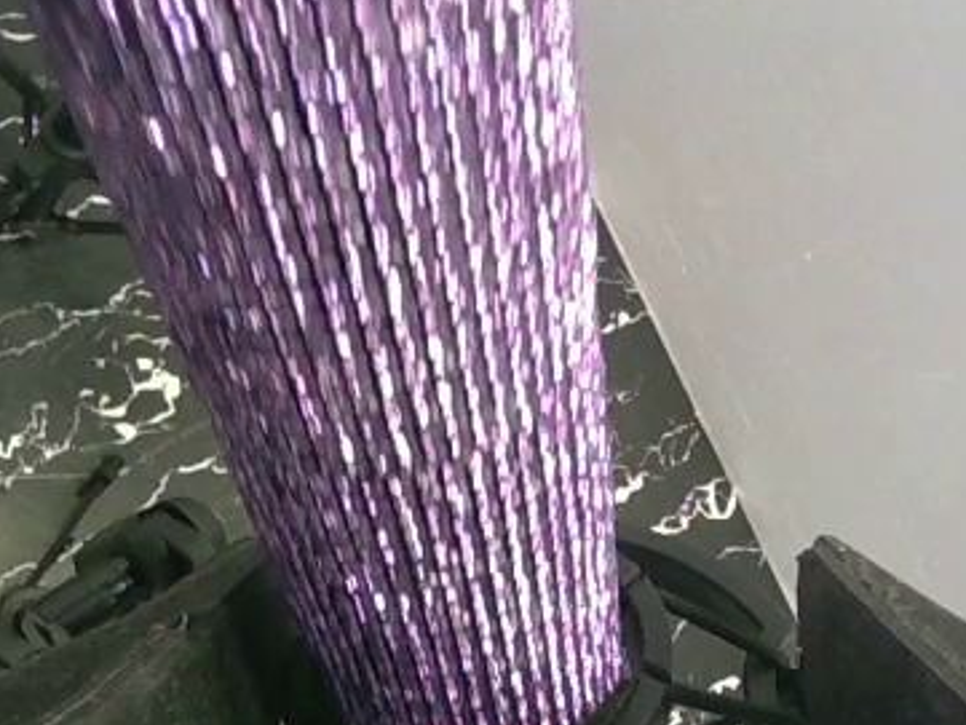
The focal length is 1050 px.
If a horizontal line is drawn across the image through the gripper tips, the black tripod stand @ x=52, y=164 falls above it.
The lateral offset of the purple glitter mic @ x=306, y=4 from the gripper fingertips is 1.5 cm to the left.
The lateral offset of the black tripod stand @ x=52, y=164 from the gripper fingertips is 23.1 cm to the left.
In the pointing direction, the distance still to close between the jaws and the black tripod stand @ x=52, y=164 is 32.1 cm.
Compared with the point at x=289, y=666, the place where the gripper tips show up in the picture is higher.
